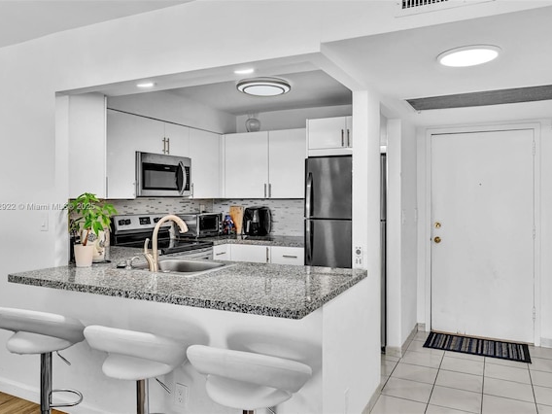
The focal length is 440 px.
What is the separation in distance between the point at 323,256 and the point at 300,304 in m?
1.98

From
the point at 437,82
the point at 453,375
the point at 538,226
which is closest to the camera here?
the point at 437,82

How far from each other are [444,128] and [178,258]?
3.03 meters

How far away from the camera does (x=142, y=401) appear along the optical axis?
7.19 ft

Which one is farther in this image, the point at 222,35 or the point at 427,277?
the point at 427,277

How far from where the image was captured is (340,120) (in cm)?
389

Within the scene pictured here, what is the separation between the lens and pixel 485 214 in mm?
4382

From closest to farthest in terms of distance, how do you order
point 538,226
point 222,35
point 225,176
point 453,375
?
point 222,35
point 453,375
point 538,226
point 225,176

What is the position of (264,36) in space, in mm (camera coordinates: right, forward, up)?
(-55, 2167, 840)

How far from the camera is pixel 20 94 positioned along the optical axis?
9.96 feet

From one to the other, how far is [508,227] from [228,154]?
9.83ft

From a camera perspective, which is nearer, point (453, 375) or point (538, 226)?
point (453, 375)

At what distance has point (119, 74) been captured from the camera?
103 inches

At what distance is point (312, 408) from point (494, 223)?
3.13 meters

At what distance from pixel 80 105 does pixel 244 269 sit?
5.22 ft

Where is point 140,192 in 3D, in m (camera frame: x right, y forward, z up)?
(-1.20, 3.91, 0.12)

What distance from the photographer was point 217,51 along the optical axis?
2.29 m

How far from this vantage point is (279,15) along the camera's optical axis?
6.99ft

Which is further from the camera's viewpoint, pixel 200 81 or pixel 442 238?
pixel 442 238

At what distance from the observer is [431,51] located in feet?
7.09

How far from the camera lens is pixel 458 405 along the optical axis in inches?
116

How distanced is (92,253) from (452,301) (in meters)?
3.51

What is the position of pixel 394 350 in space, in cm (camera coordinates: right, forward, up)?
(105, 388, -127)
